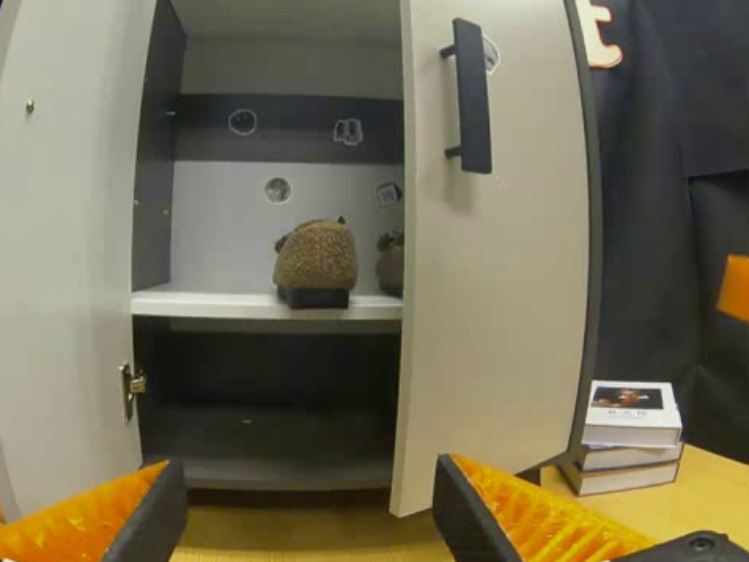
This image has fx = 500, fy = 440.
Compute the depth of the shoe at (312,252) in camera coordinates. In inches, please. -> 17.5 in
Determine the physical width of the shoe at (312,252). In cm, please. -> 7.2 cm
